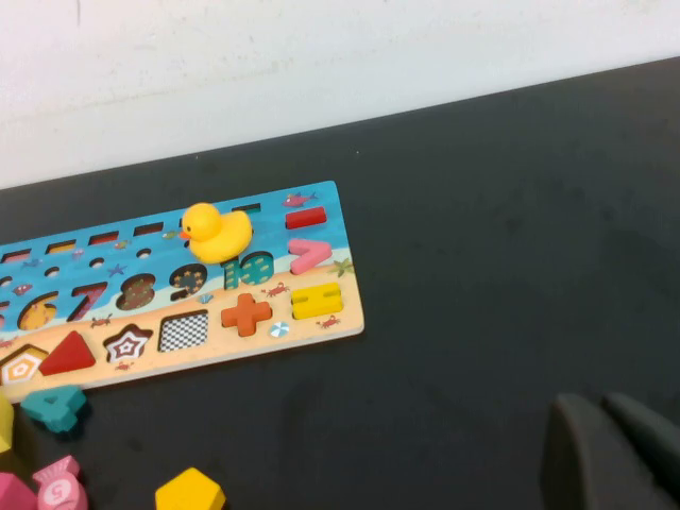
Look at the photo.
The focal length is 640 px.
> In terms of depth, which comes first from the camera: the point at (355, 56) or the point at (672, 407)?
the point at (672, 407)
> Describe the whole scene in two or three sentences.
A beach-themed puzzle board lies on a black surface next to a white wall, with a yellow rubber duck on top of it. Some shapes are fitted in the board, while several loose colored pieces lie at the lower left. Part of a dark gripper shows at the bottom right.
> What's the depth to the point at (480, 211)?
42.3 centimetres
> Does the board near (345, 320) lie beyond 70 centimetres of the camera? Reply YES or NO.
NO
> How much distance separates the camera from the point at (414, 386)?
32.7 centimetres
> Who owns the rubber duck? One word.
Unknown
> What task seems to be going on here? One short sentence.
It looks like a shape and number puzzle is being filled in or taken apart.
